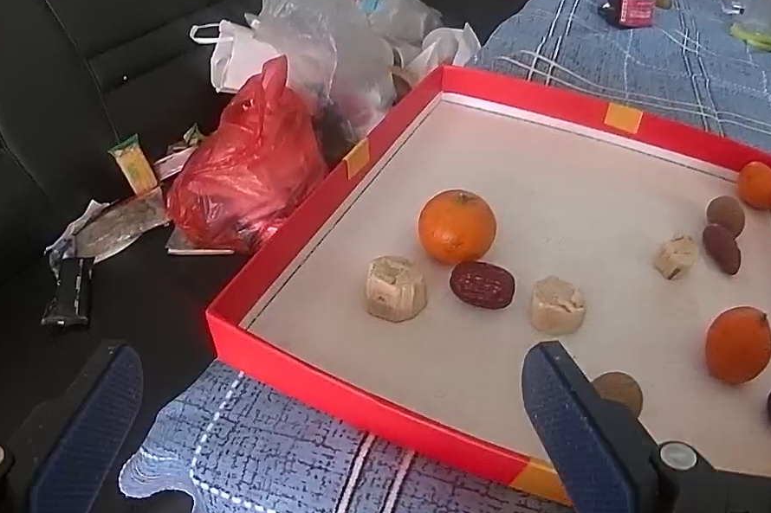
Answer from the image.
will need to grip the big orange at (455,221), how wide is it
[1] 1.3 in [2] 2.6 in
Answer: 1
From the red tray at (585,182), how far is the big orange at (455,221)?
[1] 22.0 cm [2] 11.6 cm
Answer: 2
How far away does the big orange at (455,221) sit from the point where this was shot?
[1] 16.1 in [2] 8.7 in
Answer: 2
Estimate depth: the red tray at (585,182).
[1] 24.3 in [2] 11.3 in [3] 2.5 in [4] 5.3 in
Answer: 2
